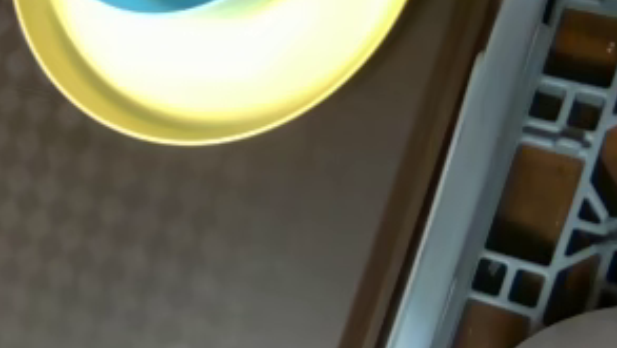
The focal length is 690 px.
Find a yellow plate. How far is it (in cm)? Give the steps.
Position in the image: (190, 81)
Endpoints: (20, 14), (396, 14)
Size in pixels = 396 - 20 = 376 px
Real size ≈ 16.6 cm
Depth = focal length × real size / size in pixels = 690 × 16.6 / 376 = 30.5 cm
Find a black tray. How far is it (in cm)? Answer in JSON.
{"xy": [148, 296], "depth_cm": 31.1}
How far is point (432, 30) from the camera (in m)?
0.27
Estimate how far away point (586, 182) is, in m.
0.24
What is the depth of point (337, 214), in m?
0.28
